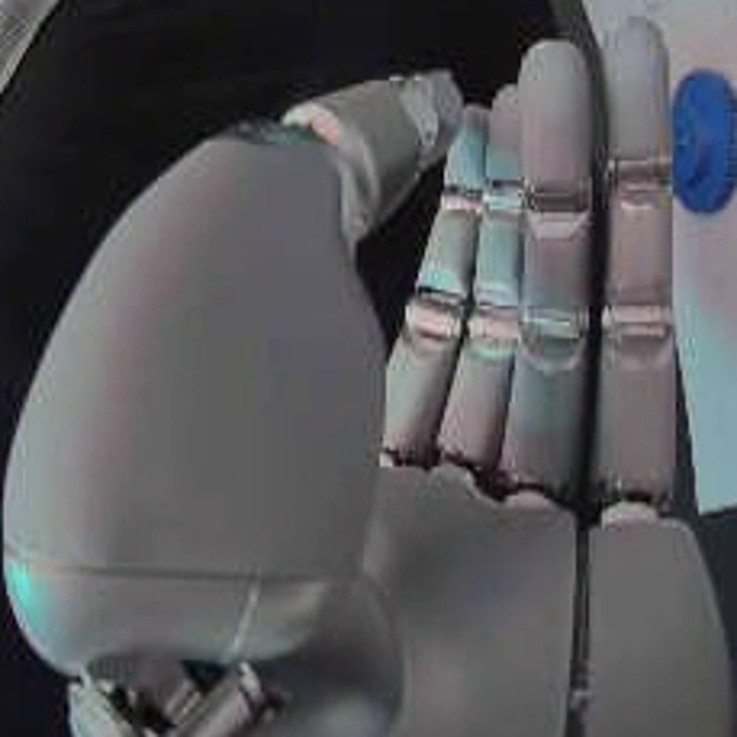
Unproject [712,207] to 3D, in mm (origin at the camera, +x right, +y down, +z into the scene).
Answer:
(167, -49, 169)

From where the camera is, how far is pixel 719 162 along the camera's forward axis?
15.5cm

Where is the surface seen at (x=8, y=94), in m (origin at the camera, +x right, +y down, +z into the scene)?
(-0.960, -0.507, 0.810)

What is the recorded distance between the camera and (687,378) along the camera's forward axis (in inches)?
8.77

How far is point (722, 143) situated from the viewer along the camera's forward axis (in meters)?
0.15

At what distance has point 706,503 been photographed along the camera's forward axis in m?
0.21

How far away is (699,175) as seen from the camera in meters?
0.17

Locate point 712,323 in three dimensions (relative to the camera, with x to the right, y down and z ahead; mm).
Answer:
(182, -6, 194)

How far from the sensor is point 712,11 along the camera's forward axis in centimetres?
14.2

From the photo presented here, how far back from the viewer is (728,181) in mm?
157

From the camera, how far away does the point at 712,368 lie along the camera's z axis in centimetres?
19.8

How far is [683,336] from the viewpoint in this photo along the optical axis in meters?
0.23
